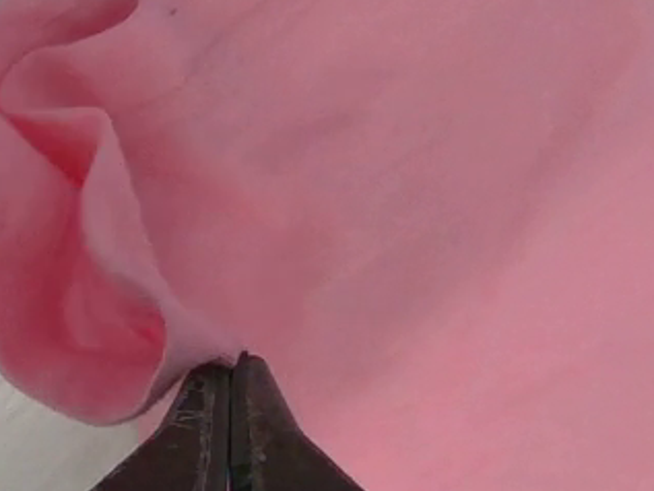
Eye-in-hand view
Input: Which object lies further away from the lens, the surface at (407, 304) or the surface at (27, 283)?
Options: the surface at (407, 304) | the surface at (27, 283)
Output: the surface at (407, 304)
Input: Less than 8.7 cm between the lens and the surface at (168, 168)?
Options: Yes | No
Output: No
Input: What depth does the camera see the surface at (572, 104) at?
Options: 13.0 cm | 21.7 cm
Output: 21.7 cm
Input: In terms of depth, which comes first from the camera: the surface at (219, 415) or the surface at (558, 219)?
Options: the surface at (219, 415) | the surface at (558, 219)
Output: the surface at (219, 415)
